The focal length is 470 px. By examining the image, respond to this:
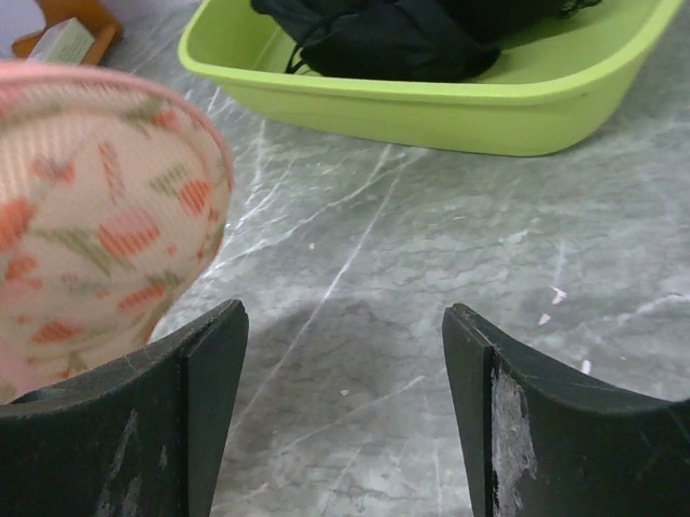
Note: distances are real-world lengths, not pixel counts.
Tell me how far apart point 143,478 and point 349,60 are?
294mm

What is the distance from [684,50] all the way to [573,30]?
0.07m

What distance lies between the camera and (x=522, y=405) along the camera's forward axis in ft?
0.25

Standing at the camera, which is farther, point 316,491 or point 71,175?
point 316,491

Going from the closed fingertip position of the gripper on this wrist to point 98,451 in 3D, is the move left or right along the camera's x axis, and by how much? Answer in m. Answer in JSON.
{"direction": "left", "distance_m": 0.035}

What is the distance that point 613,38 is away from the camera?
30.9 centimetres

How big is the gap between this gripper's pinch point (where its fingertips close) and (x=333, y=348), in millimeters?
143

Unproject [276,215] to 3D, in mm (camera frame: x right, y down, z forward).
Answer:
(-52, -33, 359)

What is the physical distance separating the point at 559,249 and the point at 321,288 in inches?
5.82

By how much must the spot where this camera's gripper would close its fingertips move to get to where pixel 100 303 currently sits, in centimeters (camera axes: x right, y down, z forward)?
(-10.4, 0.1, 5.3)

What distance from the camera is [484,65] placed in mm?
332

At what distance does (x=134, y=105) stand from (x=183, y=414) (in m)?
0.14

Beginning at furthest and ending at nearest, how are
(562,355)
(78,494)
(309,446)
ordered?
(309,446) > (562,355) > (78,494)

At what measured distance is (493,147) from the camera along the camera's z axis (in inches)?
11.45

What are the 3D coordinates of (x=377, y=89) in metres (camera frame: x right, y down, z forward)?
(0.019, -0.095, 0.262)

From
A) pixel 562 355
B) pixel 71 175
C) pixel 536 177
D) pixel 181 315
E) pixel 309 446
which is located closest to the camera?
pixel 71 175

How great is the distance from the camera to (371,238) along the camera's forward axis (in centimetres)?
31.5

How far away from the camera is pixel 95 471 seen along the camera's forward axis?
6.7cm

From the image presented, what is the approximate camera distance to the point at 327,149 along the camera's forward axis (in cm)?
37.4

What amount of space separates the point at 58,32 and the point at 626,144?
62.7cm

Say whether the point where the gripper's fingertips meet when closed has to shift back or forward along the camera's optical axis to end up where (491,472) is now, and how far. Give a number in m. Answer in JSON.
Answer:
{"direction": "back", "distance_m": 0.056}

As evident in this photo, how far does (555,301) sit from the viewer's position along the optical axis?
0.815ft

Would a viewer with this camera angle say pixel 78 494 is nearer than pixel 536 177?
Yes

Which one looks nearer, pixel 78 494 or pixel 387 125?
pixel 78 494

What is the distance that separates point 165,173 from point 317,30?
187mm

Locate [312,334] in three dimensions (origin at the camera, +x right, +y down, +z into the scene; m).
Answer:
(-0.021, 0.048, 0.298)

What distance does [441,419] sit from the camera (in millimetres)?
242
